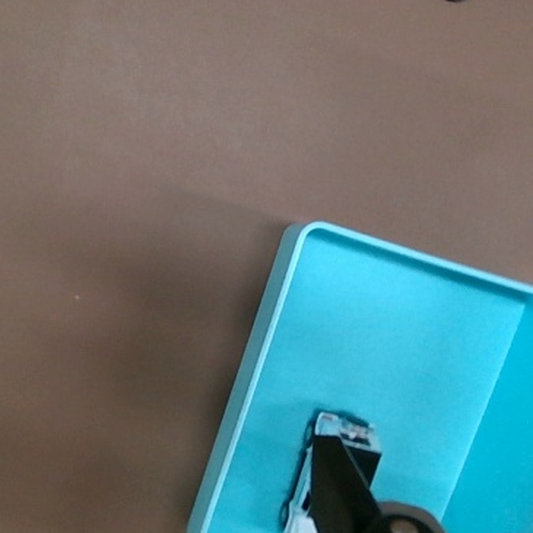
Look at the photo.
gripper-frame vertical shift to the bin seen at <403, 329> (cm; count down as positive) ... 5.3
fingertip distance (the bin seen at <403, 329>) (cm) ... 38.2
